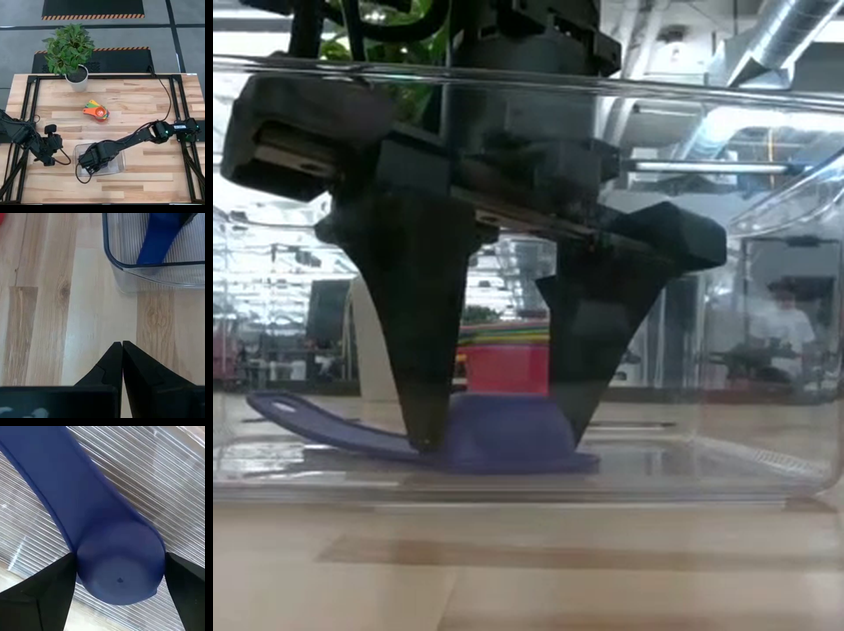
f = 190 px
For alignment with the dark blue measuring cup at column 116, row 568, what lateral step should the arm take in centimetres? Number only. Use signs: + is left. -> 0.4
